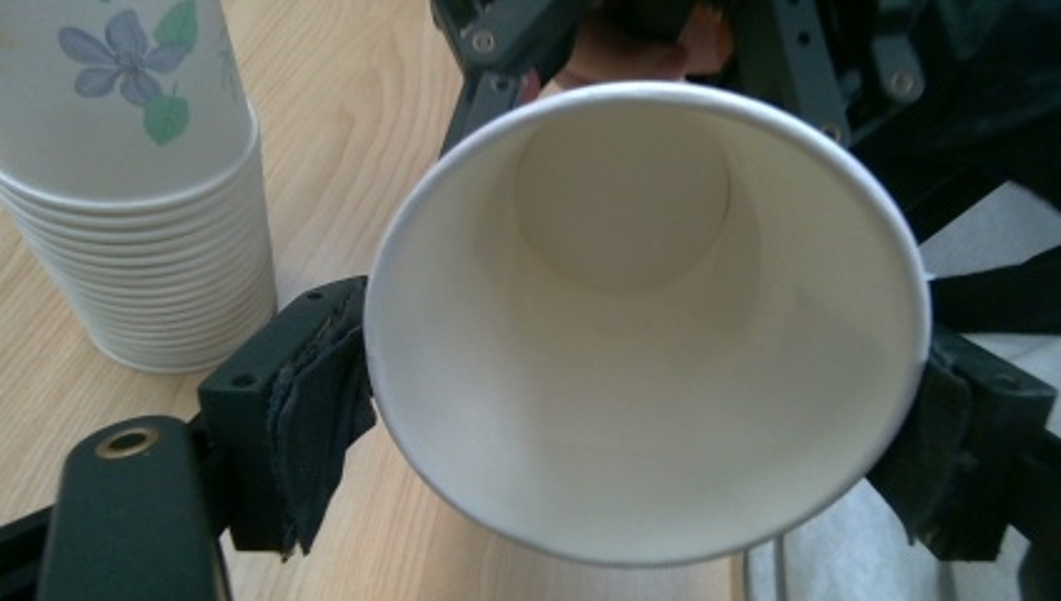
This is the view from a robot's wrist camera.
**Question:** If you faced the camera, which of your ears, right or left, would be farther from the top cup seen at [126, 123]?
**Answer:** Left

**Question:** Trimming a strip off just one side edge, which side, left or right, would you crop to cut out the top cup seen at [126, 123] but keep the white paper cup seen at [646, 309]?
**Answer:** Left

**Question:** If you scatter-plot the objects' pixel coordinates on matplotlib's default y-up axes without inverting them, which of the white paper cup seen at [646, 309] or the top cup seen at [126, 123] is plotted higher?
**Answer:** The white paper cup

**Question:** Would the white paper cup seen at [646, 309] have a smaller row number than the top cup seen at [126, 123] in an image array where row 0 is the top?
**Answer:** No

